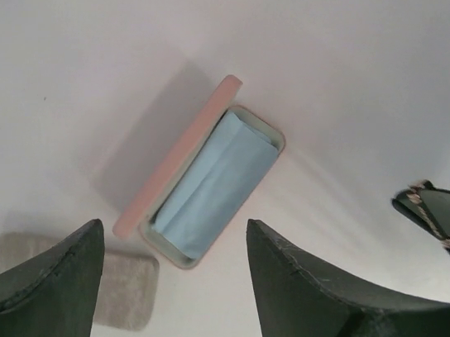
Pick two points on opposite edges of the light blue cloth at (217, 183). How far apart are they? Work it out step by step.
Real size ≈ 13.9 cm
Edge pixels: (175, 246), (254, 130)
Size in pixels = √((254 - 175)² + (246 - 130)²) = 140 px
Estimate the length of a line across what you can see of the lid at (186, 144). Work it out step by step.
Real size ≈ 15.7 cm
Edge pixels: (117, 236), (237, 78)
Size in pixels = √((237 - 117)² + (236 - 78)²) = 198 px
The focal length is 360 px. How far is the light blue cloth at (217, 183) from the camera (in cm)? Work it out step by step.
Depth = focal length × real size / size in pixels = 360 × 13.9 / 140 = 35.7 cm
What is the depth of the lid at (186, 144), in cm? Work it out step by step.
Depth = focal length × real size / size in pixels = 360 × 15.7 / 198 = 28.5 cm
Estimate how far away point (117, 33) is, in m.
0.389
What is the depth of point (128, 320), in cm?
32.0
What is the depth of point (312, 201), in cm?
34.1
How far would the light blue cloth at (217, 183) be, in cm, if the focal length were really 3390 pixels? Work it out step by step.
Depth = focal length × real size / size in pixels = 3390 × 13.9 / 140 = 336.6 cm
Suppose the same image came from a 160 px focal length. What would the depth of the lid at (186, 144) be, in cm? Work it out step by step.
Depth = focal length × real size / size in pixels = 160 × 15.7 / 198 = 12.7 cm
